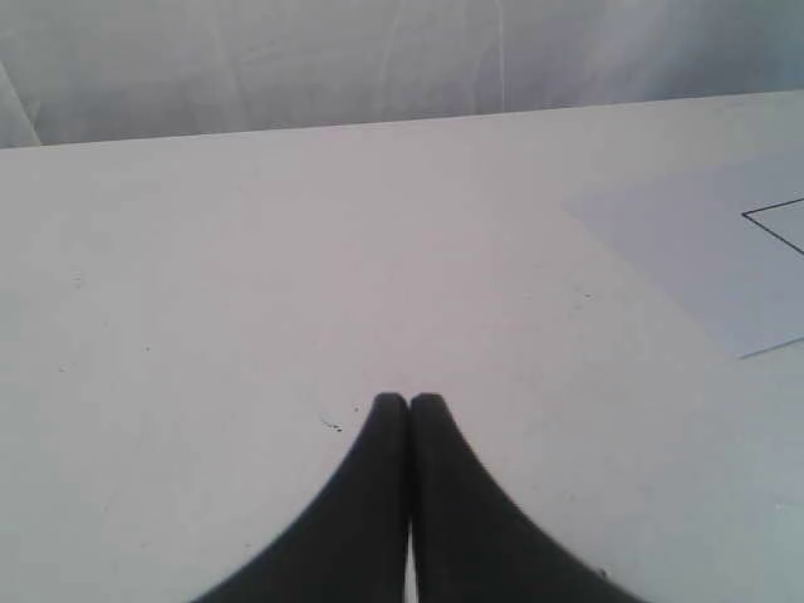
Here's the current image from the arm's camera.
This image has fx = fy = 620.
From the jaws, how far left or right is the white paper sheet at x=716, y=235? 228 mm right, approximately.
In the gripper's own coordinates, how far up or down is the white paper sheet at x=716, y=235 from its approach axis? Move the gripper 61 mm down.
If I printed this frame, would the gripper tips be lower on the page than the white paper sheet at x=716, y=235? Yes.
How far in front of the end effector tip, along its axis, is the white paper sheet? 333 mm in the pointing direction.
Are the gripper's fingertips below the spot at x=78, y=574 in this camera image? No.
